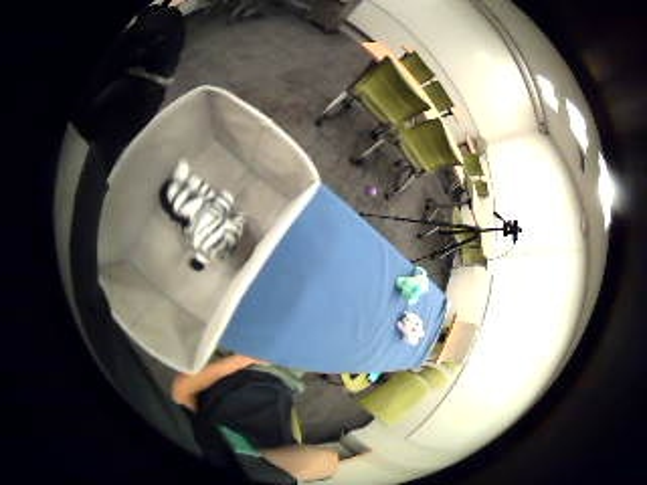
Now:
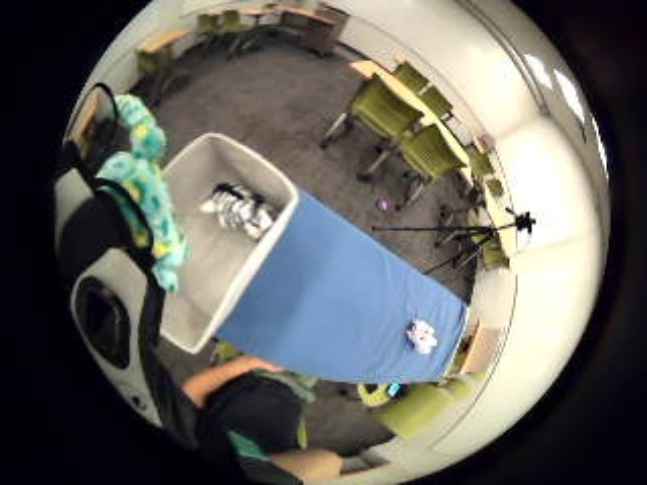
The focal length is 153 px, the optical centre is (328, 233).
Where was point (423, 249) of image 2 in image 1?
[405, 240]
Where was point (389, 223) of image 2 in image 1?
[376, 210]
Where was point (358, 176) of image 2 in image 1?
[351, 160]
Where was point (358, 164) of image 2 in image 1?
[352, 147]
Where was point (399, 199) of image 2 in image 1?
[388, 187]
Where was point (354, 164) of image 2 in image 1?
[348, 147]
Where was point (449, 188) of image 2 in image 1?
[436, 183]
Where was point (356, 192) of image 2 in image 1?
[347, 176]
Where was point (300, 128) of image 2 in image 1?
[294, 102]
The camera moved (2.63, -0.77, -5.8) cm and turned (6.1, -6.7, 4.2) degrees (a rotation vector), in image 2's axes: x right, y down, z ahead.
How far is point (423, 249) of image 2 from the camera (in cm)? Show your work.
Same point in image 1: (405, 240)
Lens distortion: too large to triangulate
Estimated depth: about 152.5 cm
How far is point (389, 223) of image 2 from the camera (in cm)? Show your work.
Same point in image 1: (376, 210)
Lens distortion: small
Corrected for the turn = (376, 210) rotated by (-6.1, 6.7, -4.2) degrees = (394, 222)
Shift in x = 394 - 389 = 5 px, too small to triangulate
Estimated depth: about 138.9 cm
